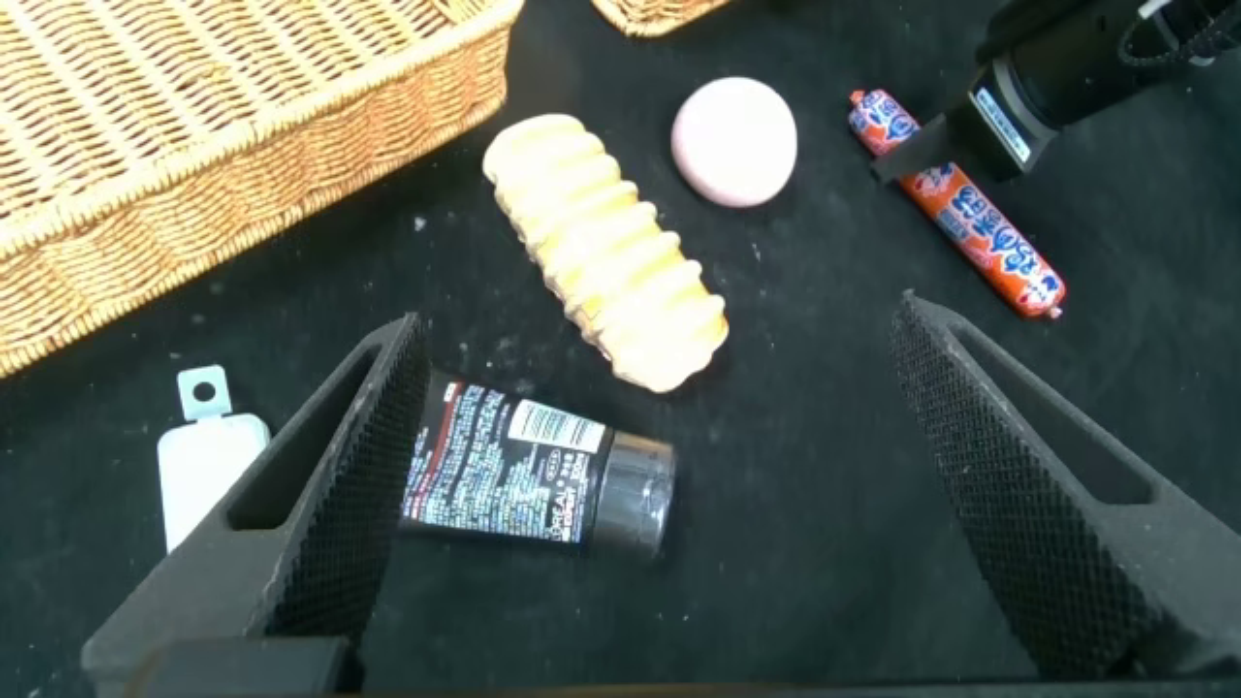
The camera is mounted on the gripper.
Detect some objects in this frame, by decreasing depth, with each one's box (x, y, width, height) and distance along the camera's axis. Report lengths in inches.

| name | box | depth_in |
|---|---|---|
| pink egg | [671, 78, 126, 129] | 12.6 |
| bread roll | [483, 114, 246, 280] | 10.9 |
| wicker basket | [0, 0, 522, 376] | 10.6 |
| white plastic tag | [157, 366, 113, 187] | 9.1 |

